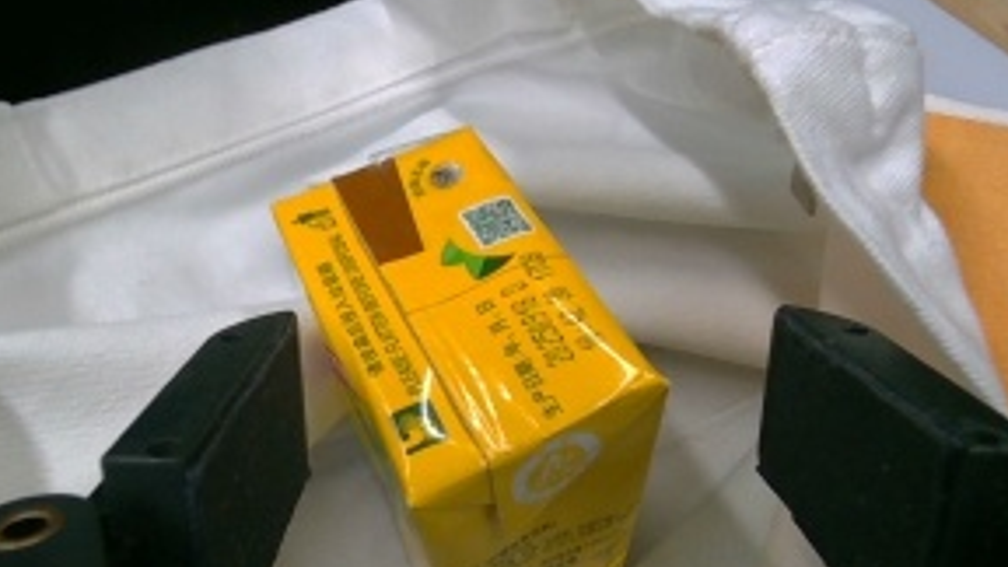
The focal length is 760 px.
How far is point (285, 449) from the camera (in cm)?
9.1
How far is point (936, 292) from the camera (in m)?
0.11
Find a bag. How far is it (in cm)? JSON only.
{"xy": [43, 243], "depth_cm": 18.4}
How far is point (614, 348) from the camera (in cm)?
10.8
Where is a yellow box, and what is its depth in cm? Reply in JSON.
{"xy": [505, 386], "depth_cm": 10.5}
